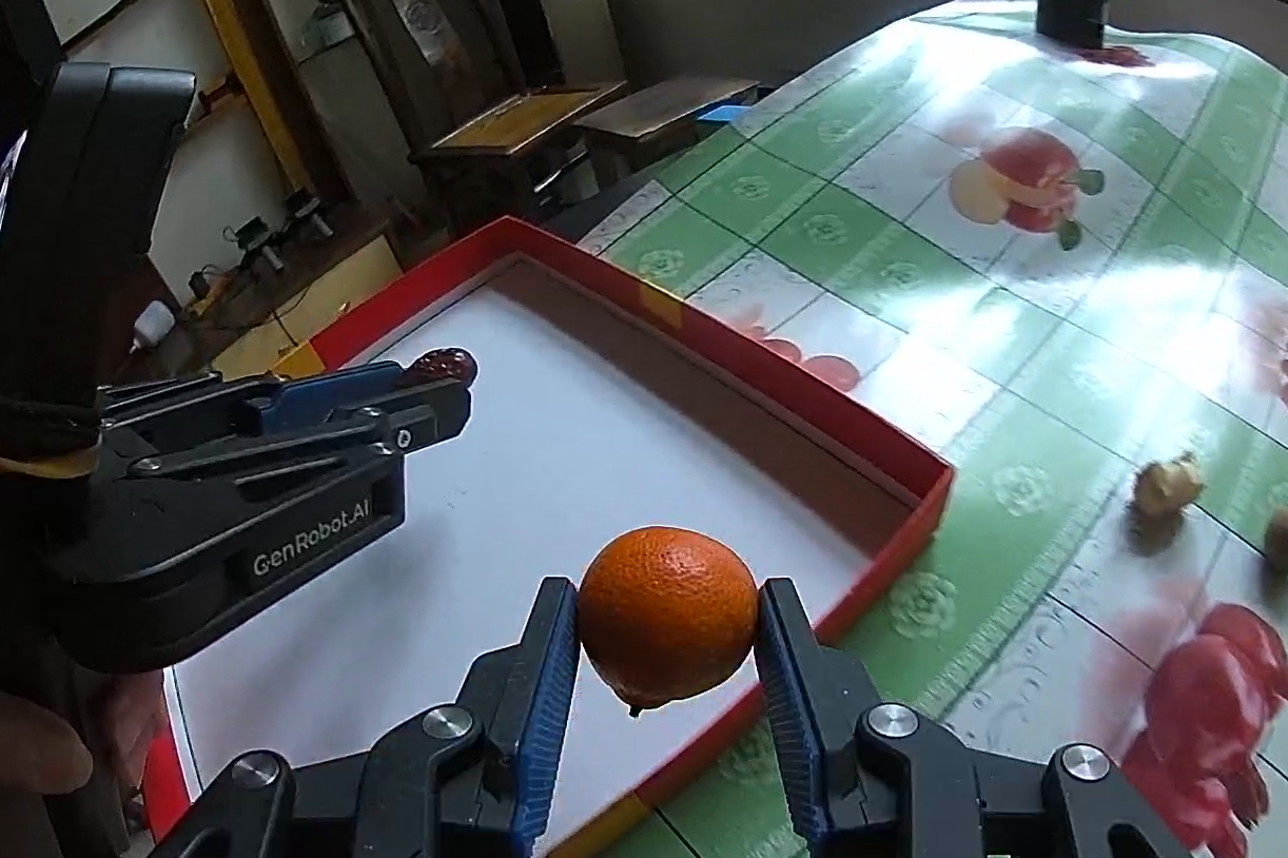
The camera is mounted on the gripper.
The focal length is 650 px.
the orange at (663, 597) real width (centimetres) = 3.2
lens-to-red-rimmed white tray at (623, 406) distance (centimetres) = 25.3
true distance the red-rimmed white tray at (623, 406) to the orange at (663, 597) (centimetres) = 15.3
